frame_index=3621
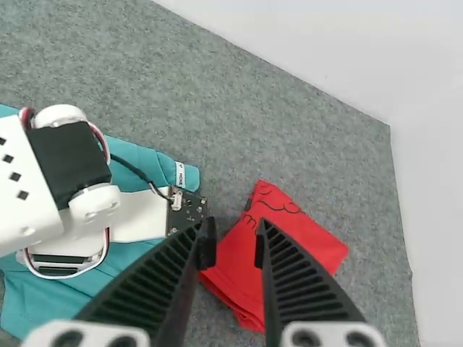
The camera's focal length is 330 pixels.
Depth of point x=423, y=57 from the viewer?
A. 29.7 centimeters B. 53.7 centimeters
B. 53.7 centimeters
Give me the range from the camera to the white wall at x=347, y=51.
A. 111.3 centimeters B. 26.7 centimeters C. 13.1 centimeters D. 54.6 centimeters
D. 54.6 centimeters
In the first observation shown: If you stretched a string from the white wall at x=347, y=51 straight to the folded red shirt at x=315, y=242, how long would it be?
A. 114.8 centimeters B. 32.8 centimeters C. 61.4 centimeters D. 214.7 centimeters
B. 32.8 centimeters
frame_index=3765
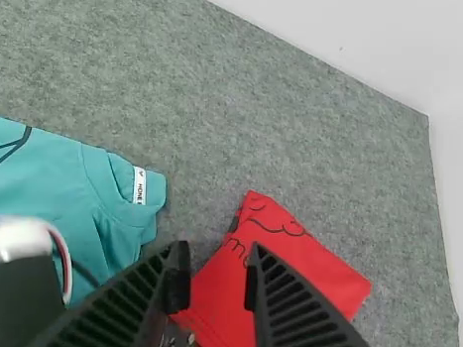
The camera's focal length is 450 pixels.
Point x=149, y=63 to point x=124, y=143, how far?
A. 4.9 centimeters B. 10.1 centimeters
B. 10.1 centimeters
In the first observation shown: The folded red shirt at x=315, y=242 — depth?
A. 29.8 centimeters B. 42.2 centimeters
B. 42.2 centimeters
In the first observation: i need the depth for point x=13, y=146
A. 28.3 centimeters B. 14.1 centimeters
B. 14.1 centimeters
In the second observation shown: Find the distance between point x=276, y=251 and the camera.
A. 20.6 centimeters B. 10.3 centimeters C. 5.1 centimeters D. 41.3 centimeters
D. 41.3 centimeters
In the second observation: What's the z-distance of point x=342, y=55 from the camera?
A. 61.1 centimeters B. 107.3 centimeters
A. 61.1 centimeters
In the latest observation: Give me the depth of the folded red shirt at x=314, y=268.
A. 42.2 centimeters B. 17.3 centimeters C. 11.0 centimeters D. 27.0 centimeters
A. 42.2 centimeters
